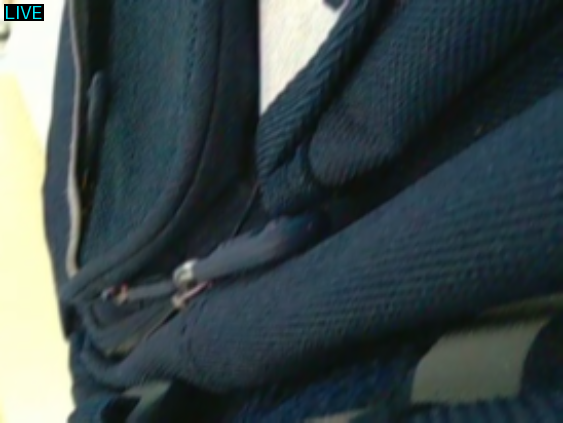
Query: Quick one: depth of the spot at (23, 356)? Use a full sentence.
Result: From the lens, the spot at (23, 356) is about 62.6 cm away.
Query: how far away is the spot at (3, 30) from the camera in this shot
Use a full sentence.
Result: Along the camera's viewing axis, the spot at (3, 30) is 67.5 cm out.
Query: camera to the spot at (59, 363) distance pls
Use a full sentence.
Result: The spot at (59, 363) has a depth from the camera of 64.1 cm.
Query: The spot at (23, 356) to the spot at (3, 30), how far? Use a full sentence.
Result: In the real scene, the spot at (23, 356) and the spot at (3, 30) are separated by 32.6 cm, point to point.
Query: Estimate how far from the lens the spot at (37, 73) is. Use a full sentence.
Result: Relative to the camera, the spot at (37, 73) sits at a depth of 62.1 cm.
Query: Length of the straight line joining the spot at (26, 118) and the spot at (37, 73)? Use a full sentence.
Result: Going straight from the spot at (26, 118) to the spot at (37, 73) covers 8.7 cm.
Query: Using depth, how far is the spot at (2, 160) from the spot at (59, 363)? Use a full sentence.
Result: In the real scene, the spot at (2, 160) and the spot at (59, 363) are separated by 21.2 cm, point to point.
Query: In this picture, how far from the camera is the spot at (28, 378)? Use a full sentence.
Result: The estimated depth of the spot at (28, 378) from the camera is 62.1 cm.
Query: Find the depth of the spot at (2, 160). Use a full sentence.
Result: Seen from the camera, the spot at (2, 160) lies at a depth of 66.9 cm.
